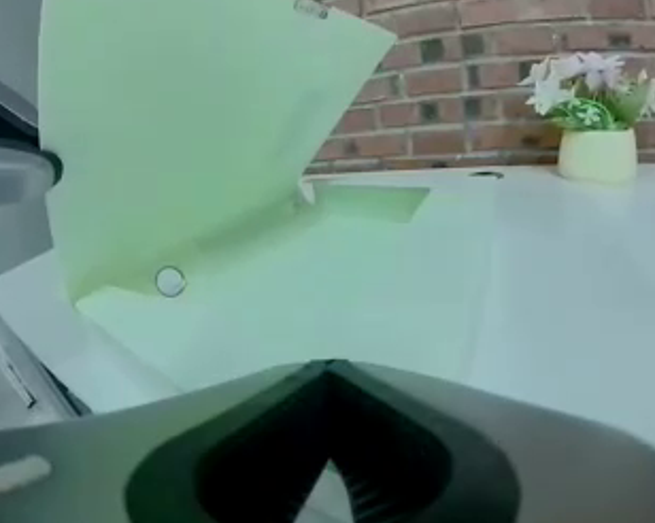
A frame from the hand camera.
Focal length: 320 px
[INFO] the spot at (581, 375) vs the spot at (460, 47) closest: spot at (581, 375)
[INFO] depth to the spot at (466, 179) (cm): 50.8
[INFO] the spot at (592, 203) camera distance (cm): 34.4
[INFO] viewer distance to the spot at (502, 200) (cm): 40.0
